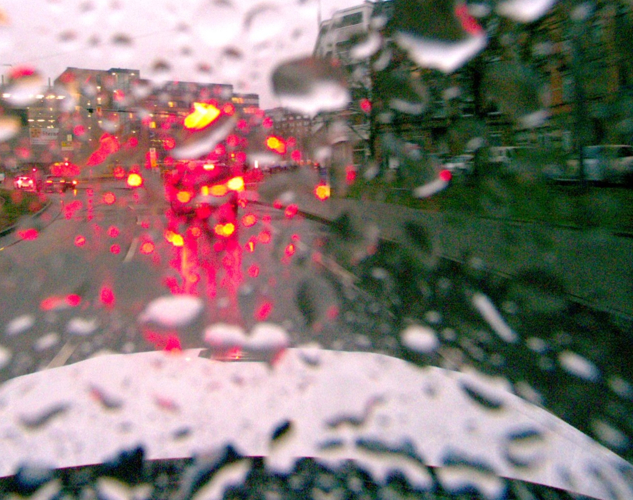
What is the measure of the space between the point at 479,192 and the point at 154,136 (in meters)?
35.3

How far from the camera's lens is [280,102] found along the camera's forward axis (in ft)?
89.3

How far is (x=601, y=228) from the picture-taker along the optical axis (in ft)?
30.3

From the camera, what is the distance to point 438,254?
8.40m

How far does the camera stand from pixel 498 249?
8.36m

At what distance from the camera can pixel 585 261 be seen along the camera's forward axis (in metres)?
7.13

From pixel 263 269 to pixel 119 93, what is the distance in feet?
85.7

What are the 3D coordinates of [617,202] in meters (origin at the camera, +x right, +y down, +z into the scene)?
(6.55, -1.18, 12.08)

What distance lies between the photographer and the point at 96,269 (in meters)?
7.21

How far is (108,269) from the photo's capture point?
720cm

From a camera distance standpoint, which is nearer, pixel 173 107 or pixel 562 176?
pixel 562 176

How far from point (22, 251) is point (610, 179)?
1879 cm

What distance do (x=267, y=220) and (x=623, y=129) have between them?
3093cm

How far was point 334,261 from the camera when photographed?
8.15 meters

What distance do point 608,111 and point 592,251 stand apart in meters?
33.7

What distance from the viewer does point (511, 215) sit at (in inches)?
461

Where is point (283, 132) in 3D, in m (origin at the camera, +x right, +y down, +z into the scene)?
(-2.06, -6.82, 27.50)

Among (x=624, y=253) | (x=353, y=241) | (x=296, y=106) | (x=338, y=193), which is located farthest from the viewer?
(x=296, y=106)

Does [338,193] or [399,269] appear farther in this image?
[338,193]

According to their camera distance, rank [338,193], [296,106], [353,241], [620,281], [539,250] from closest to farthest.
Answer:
[620,281], [539,250], [353,241], [338,193], [296,106]

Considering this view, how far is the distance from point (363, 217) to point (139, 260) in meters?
6.92

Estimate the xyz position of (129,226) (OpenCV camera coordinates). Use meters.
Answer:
(-18.57, -2.07, 44.45)
